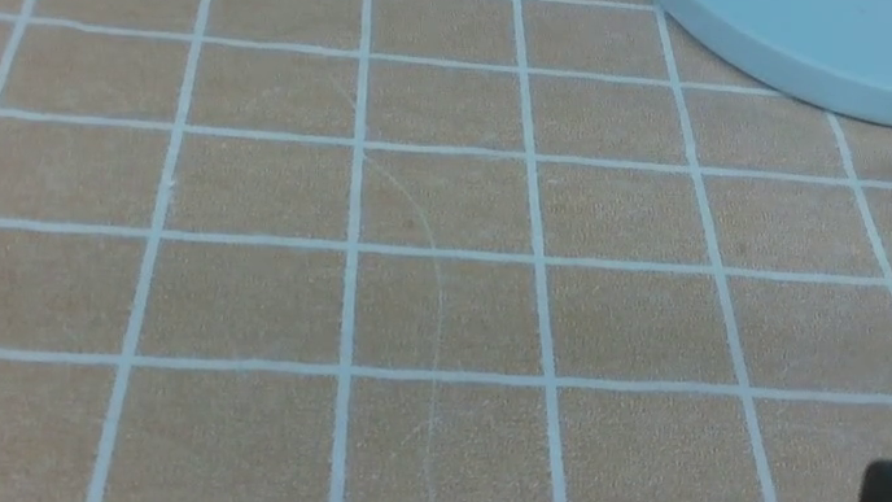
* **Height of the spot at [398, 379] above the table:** 0.0 cm
